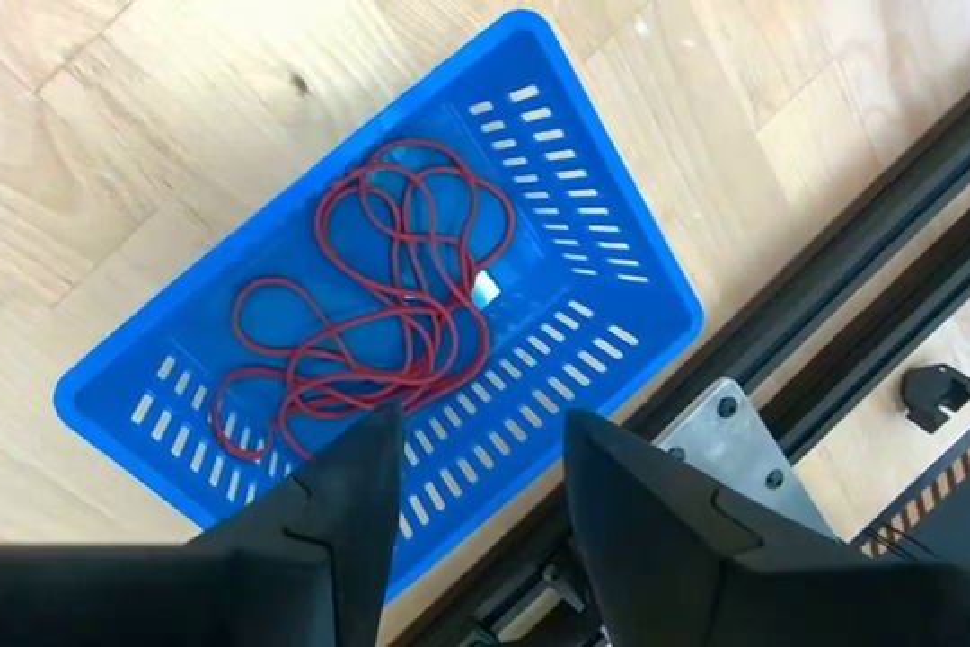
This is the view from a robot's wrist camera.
- What depth does the camera see the black frame rail at x=936, y=169 at? A rough figure will do.
- Approximately 249 mm
- How much further along its pointing direction must the tool tip go to reach the level of the blue basket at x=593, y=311? A rough figure will do.
- Approximately 106 mm
- To aim at the black frame rail at x=936, y=169, must I shift up or down in what my camera sees?
- Up
- Looking at the image, how far left or right of the fingertips is the black frame rail at x=936, y=169? A rough figure will do.
- 206 mm to the right
